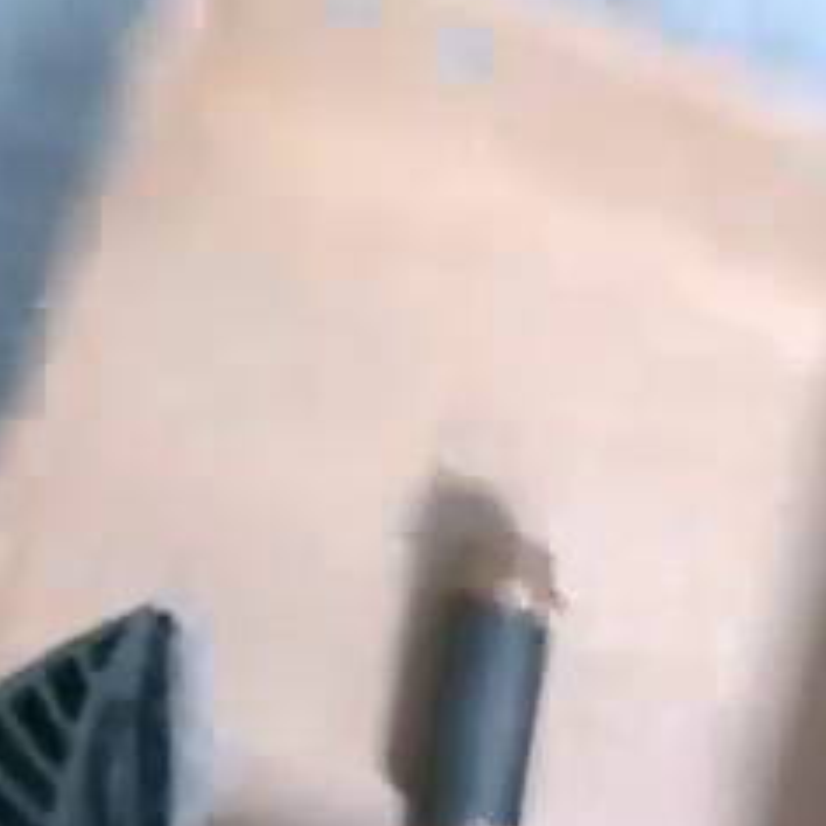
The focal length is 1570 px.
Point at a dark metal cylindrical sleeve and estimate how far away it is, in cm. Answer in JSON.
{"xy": [491, 642], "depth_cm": 24.3}
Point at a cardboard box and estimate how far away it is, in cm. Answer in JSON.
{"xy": [435, 250], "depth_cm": 27.1}
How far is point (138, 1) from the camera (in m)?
0.274
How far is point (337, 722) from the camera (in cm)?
25.4
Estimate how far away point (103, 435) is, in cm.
25.8
